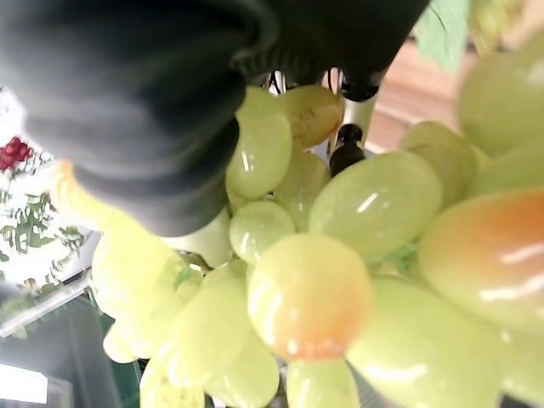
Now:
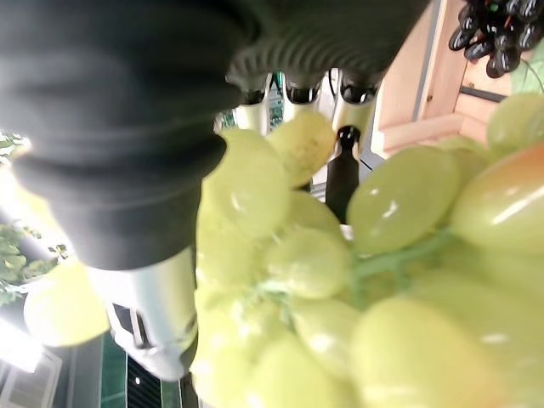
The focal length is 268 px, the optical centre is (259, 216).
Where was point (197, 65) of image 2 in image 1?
on the gripper
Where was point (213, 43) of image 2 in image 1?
on the gripper
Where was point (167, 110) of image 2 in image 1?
on the gripper
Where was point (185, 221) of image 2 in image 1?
on the gripper
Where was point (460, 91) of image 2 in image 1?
hidden
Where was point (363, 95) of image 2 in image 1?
on the gripper
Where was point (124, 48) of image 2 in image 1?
on the gripper
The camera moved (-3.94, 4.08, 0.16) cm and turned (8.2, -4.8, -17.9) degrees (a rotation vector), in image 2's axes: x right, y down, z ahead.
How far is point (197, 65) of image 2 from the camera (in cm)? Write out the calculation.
Match in image 1: it moves with the camera, so can't triangulate
Depth by eye ~ 4.7 cm
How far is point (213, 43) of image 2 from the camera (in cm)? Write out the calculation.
Match in image 1: it moves with the camera, so can't triangulate
Depth by eye ~ 4.9 cm
